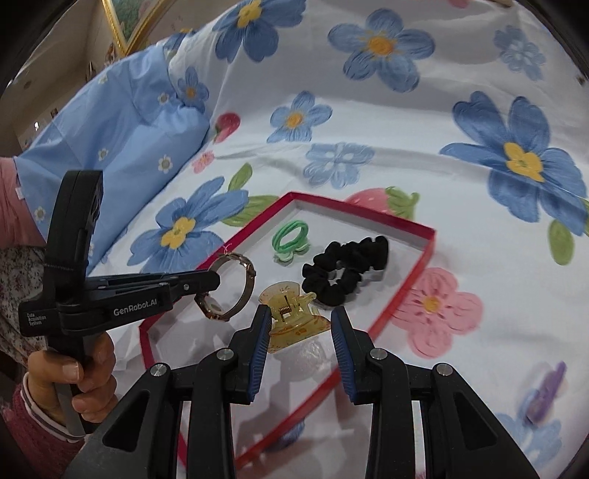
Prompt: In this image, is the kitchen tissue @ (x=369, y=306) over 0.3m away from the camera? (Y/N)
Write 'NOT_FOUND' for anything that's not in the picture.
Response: NOT_FOUND

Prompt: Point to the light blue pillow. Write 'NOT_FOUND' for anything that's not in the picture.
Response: (x=129, y=122)

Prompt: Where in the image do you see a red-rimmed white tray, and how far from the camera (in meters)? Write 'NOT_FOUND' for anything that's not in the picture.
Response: (x=405, y=291), 0.166m

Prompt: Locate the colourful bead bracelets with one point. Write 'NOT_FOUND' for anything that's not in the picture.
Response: NOT_FOUND

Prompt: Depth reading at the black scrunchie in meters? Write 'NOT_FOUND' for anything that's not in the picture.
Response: I'd estimate 0.192m.

